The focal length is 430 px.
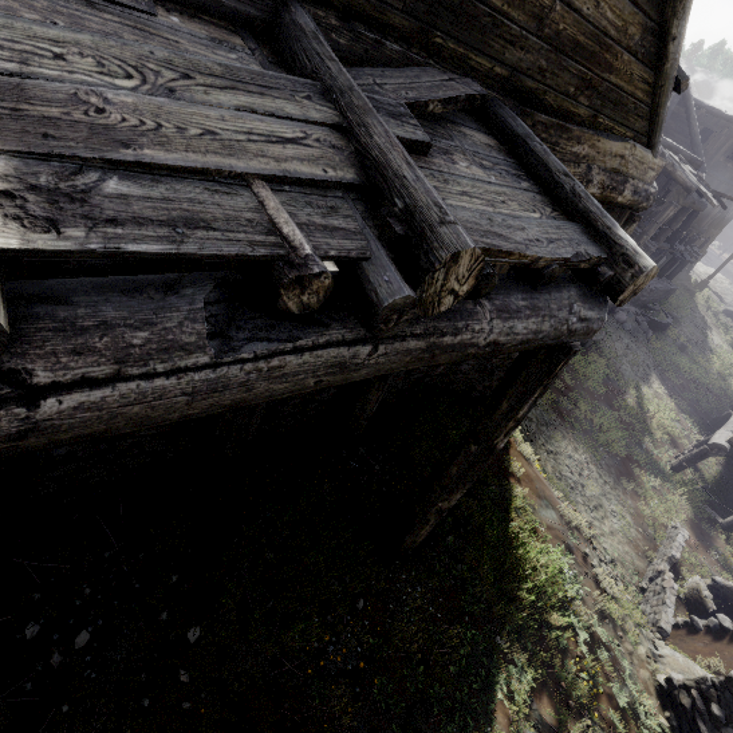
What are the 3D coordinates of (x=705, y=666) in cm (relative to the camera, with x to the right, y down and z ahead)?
(703, 622, 904)

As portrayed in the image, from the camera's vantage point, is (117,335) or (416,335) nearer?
(117,335)

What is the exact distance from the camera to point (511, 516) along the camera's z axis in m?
7.64

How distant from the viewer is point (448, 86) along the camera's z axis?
3.37 metres

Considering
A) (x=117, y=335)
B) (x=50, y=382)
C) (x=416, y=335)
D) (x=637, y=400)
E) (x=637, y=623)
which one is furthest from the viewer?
(x=637, y=400)

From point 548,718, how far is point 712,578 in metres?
9.92

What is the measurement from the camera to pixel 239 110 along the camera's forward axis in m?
2.04

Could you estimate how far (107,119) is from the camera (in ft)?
5.29

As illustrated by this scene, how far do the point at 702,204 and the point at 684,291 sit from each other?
16.7 metres

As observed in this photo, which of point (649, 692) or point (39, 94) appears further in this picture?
point (649, 692)

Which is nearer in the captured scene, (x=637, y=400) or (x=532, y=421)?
(x=532, y=421)

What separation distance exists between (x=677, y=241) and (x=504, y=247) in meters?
27.9

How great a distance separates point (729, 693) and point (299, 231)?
803 cm

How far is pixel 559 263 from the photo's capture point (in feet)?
10.00

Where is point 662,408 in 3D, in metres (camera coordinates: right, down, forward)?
(12.41, 1.71, 18.05)

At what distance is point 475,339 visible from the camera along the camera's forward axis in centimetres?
268

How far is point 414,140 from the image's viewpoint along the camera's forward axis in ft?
8.75

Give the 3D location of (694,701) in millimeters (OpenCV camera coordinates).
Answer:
(4481, 4567, 5957)

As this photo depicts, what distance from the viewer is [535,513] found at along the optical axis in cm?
798

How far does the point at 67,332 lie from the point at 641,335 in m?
26.6

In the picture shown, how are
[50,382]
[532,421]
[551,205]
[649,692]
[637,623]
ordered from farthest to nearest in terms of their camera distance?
1. [532,421]
2. [637,623]
3. [649,692]
4. [551,205]
5. [50,382]

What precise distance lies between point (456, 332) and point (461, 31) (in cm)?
291

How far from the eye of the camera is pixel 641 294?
23.9 meters
